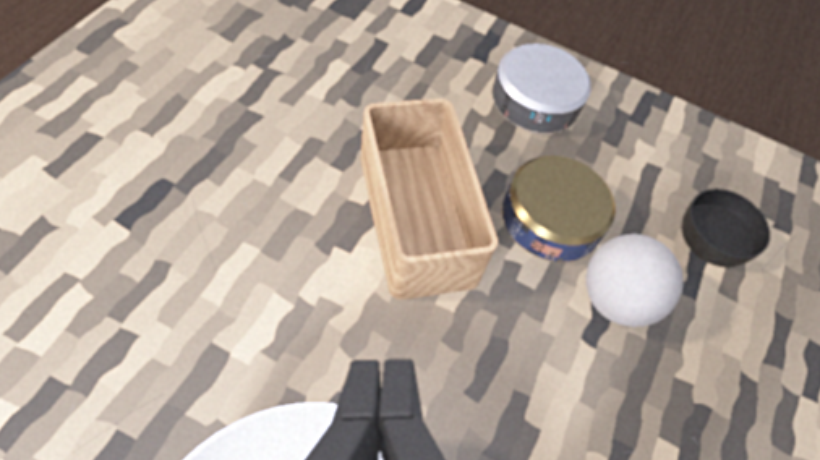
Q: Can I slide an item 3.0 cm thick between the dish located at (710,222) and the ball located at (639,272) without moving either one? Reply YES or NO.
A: YES
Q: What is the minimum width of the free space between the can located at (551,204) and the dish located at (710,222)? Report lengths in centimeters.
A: roughly 6.7 cm
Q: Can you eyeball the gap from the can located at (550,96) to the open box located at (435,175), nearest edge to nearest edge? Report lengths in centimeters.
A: roughly 7.2 cm
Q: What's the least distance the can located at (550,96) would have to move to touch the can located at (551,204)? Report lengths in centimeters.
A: roughly 4.7 cm
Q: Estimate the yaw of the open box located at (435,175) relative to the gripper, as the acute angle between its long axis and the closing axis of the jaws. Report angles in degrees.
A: roughly 78°
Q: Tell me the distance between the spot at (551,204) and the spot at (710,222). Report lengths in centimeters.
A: roughly 15.5 cm
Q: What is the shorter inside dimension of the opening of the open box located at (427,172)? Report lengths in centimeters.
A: roughly 6.3 cm
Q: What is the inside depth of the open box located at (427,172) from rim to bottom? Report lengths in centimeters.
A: roughly 5.4 cm
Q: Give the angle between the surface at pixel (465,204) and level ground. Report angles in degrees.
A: roughly 90°
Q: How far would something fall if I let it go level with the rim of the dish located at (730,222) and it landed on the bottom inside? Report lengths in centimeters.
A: roughly 1.8 cm
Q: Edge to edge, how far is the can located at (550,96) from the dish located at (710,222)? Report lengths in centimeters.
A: roughly 12.2 cm
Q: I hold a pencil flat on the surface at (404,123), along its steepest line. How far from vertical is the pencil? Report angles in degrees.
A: roughly 0°
